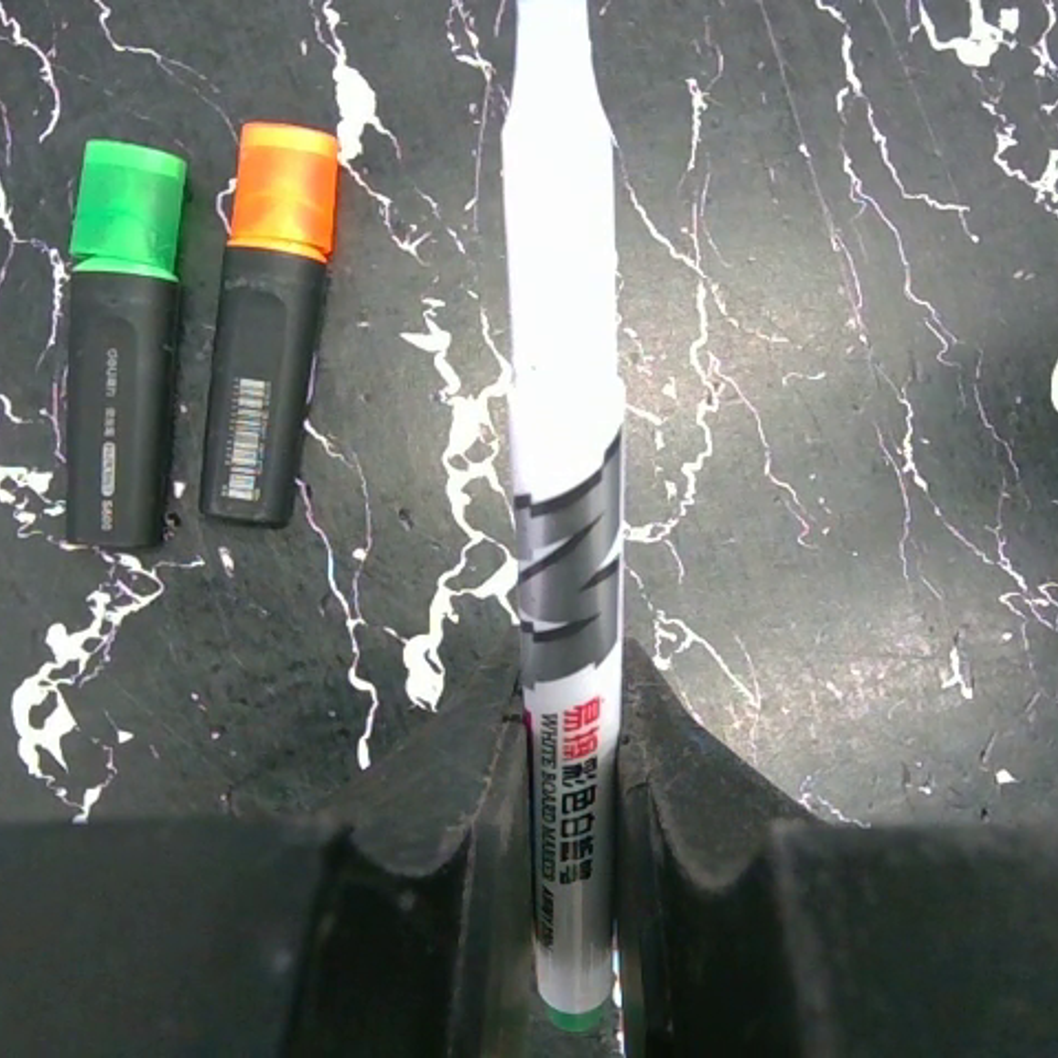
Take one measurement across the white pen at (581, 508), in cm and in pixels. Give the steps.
Physical span ≈ 1.0 cm
Opposite edges: (512, 510), (622, 507)
Span in the image = √((622 - 512)² + (510 - 507)²) = 110 px
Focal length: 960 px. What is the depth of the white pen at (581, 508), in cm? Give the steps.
Distance = focal length × physical span / span in the image = 960 × 1.0 / 110 = 8.7 cm
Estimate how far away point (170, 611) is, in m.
0.27
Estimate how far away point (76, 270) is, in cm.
25.1
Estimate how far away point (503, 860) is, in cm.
8.8
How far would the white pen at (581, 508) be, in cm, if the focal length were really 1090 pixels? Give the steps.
Distance = focal length × physical span / span in the image = 1090 × 1.0 / 110 = 9.9 cm
